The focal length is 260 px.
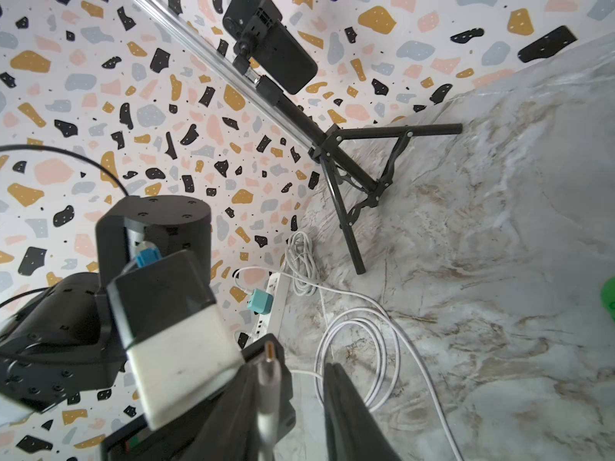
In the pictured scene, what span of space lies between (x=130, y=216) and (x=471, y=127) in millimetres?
473

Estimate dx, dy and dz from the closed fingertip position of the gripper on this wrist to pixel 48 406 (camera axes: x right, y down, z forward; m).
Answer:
(-0.175, 0.064, 0.073)

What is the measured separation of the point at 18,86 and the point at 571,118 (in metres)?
0.909

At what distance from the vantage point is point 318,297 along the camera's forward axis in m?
0.512

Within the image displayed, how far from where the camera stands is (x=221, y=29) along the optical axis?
577 mm

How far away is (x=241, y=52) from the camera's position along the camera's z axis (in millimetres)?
357

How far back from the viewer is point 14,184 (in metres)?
0.480

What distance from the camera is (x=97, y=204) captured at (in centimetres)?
55.1

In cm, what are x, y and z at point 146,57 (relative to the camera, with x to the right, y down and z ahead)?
(-38.2, -38.0, 58.2)

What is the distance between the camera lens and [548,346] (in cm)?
24.3

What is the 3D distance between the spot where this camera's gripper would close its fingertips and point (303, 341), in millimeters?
418

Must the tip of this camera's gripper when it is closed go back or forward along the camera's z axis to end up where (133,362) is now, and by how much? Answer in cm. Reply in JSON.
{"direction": "back", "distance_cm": 2.1}

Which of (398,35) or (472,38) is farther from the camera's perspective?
(398,35)

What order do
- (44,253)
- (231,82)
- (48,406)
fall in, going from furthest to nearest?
(231,82) → (44,253) → (48,406)

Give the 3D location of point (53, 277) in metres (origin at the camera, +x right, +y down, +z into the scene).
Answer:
(-0.543, 0.093, 0.515)

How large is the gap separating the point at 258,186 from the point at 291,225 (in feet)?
0.495

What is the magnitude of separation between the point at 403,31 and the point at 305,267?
436mm

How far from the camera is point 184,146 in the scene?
2.091 feet

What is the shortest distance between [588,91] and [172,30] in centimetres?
76.1

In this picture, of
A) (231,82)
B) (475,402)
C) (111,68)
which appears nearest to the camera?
(475,402)

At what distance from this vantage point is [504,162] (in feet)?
1.163

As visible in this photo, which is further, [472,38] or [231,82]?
[231,82]

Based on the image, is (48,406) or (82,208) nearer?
(48,406)

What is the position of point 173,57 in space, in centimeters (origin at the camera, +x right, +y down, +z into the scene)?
(-33.2, -39.5, 61.0)

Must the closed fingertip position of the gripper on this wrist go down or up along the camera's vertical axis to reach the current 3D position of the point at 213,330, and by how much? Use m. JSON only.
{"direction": "up", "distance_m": 0.019}

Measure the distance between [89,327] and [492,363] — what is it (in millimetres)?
351

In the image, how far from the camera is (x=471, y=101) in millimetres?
449
